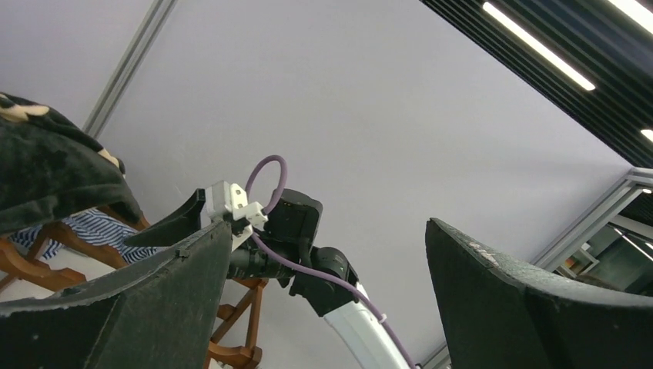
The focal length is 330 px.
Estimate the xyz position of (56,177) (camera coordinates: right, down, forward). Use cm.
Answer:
(-41.6, -1.1, 49.7)

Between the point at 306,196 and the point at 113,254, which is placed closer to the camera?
the point at 306,196

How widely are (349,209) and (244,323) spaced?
41.9 centimetres

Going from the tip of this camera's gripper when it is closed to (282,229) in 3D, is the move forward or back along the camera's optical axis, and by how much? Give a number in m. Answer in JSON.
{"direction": "forward", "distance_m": 0.274}

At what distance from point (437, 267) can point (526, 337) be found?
0.194 ft

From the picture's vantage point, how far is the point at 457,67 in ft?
2.316

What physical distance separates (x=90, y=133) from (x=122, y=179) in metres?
0.373

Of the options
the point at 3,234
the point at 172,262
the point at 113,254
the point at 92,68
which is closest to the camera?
the point at 172,262

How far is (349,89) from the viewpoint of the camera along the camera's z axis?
74.7 centimetres

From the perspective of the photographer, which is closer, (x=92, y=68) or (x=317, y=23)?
(x=317, y=23)

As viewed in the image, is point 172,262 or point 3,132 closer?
point 172,262

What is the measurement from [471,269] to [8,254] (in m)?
0.585

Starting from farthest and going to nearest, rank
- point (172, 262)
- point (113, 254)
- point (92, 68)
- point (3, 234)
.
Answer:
point (92, 68)
point (113, 254)
point (3, 234)
point (172, 262)

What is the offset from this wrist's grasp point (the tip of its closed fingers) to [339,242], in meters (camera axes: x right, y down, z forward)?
(0.021, 0.120, 0.660)

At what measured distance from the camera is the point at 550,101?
690mm

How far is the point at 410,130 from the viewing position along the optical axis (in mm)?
741

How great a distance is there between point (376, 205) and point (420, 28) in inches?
15.64

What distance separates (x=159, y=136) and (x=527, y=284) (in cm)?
91.1

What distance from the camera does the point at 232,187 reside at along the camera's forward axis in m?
0.359

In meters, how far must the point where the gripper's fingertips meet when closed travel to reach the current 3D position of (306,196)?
0.299

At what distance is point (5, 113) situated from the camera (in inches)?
18.63

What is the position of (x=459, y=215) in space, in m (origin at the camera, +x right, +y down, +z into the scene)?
(0.290, 0.069, 0.756)

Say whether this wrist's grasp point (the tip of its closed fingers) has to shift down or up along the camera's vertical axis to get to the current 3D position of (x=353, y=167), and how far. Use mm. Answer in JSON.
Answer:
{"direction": "up", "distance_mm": 61}

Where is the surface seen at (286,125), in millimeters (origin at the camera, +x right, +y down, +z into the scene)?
(-106, -141, 782)

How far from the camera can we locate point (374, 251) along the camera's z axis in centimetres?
79.9

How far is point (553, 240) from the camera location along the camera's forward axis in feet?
2.411

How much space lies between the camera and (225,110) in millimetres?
799
